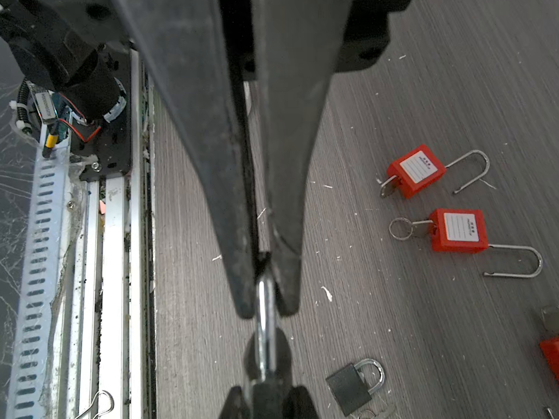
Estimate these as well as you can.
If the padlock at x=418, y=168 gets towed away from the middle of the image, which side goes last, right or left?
Left.

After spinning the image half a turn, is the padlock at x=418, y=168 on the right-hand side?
No.

